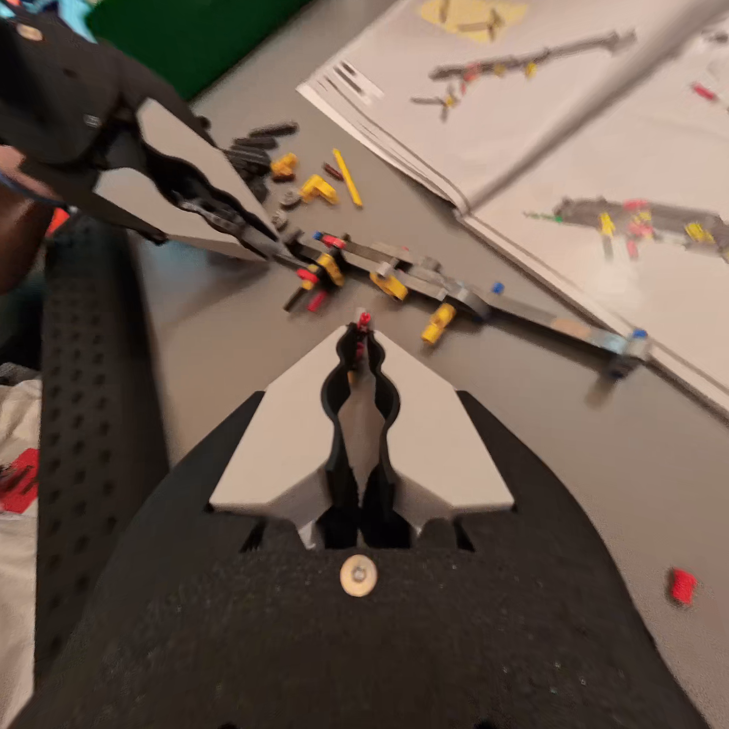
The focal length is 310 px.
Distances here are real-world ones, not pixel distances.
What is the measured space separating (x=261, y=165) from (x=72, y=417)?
0.842 ft

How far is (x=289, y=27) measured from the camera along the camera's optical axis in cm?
36.8

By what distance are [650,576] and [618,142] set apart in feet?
0.704

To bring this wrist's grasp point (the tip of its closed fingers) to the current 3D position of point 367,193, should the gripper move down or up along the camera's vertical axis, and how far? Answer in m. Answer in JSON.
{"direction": "up", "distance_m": 0.114}

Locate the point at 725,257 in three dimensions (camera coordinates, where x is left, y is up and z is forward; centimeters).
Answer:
(-16.1, 4.8, 13.7)

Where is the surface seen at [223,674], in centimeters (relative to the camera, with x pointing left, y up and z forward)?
(1.8, -4.1, 4.0)

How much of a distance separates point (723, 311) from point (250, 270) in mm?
276

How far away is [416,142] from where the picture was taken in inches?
8.74

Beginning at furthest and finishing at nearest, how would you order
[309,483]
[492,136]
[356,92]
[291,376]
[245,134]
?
1. [245,134]
2. [356,92]
3. [492,136]
4. [291,376]
5. [309,483]

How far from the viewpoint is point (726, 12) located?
176mm

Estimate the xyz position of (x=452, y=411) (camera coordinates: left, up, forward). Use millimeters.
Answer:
(-25, -13, 88)

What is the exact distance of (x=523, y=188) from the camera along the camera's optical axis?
0.183 m

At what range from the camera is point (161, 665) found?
4.1cm

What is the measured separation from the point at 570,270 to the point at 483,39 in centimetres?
22.0

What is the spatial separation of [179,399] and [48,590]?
0.126 meters

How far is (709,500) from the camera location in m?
0.115

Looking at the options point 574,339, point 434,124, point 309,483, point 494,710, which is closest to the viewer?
point 494,710

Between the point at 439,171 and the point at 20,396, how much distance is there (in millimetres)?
449

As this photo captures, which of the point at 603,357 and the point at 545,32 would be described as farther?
the point at 545,32

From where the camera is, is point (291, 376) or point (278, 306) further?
point (278, 306)

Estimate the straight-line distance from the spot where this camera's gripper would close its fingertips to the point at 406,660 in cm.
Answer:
12.4

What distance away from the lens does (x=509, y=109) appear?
19.6 centimetres

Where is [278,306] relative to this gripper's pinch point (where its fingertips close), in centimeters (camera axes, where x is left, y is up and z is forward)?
(6.1, 2.7, 7.0)

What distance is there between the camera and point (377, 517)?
152 mm

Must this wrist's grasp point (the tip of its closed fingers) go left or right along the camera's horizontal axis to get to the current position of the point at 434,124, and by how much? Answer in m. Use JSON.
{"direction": "right", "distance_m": 0.052}

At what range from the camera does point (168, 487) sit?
0.068m
